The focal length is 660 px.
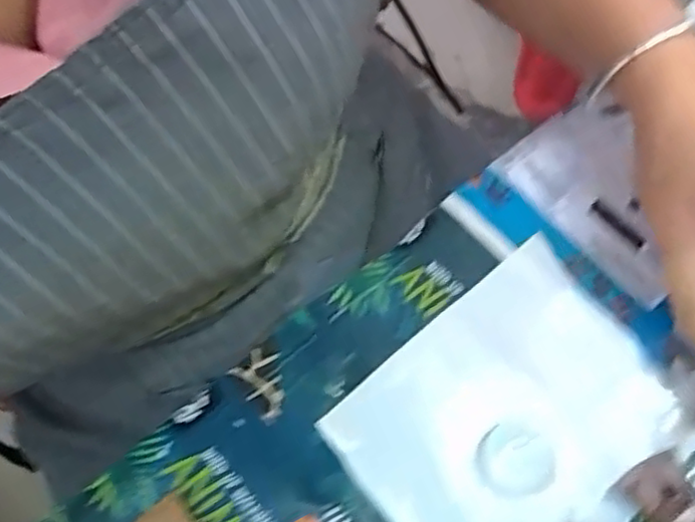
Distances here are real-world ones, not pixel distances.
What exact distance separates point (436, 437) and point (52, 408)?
261 mm

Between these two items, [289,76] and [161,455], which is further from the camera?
[161,455]

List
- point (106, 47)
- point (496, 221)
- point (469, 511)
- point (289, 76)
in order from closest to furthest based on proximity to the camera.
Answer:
point (106, 47) < point (289, 76) < point (469, 511) < point (496, 221)

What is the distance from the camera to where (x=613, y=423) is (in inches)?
11.89

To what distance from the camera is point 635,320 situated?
324 mm

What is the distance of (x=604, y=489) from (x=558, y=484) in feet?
0.064

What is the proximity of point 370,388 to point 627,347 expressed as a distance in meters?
0.125

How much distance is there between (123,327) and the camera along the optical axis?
0.920 feet

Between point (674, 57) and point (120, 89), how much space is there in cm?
23.7

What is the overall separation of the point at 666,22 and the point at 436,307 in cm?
17.4

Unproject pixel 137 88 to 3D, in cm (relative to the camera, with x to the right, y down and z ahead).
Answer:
(-7.0, -5.8, 22.2)

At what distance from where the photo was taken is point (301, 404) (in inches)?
12.39

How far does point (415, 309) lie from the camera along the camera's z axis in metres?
0.332

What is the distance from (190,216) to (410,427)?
14.1cm

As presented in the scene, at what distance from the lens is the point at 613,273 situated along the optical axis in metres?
0.336

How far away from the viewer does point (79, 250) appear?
0.778 feet

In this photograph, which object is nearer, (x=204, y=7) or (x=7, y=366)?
(x=204, y=7)

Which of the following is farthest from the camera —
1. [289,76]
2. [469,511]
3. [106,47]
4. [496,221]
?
[496,221]

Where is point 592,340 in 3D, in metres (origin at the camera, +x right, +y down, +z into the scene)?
(0.118, 0.038, 0.319)

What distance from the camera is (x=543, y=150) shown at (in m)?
0.359

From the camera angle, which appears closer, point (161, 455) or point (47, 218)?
point (47, 218)

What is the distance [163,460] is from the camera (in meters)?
0.306

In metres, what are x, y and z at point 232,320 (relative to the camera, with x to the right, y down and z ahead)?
(-0.064, 0.033, 0.372)
